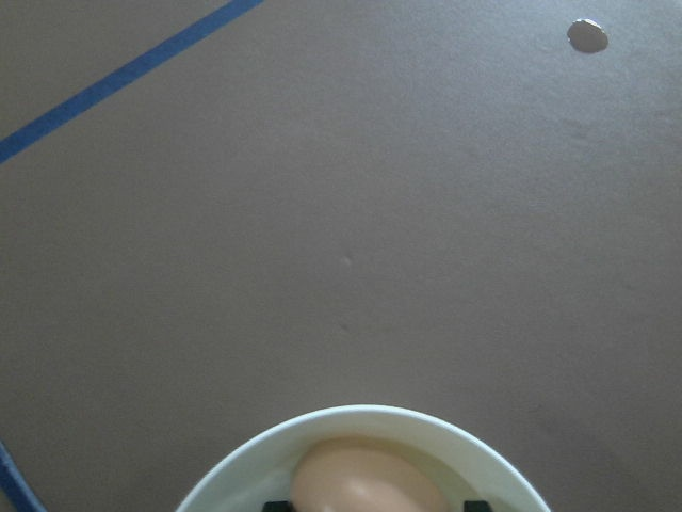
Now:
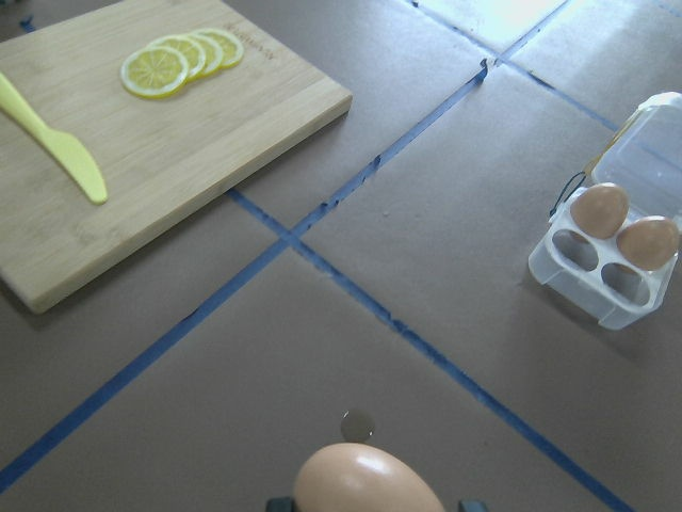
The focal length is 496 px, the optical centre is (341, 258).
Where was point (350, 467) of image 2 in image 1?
moved
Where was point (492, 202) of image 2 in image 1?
out of view
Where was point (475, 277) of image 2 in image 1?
out of view
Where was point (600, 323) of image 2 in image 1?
out of view
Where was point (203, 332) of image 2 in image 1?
out of view
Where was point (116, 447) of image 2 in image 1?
[312, 23]
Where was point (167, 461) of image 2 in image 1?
[368, 43]
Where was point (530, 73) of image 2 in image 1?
out of view
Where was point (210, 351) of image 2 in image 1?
out of view
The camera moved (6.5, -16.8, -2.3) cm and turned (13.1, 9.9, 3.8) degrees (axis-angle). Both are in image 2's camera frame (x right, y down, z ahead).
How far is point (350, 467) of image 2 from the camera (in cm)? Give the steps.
Match in image 1: it moved, so can't triangulate
Depth ≈ 15.9 cm
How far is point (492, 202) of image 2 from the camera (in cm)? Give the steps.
Match in image 1: out of view, so can't triangulate
Depth ≈ 47.1 cm
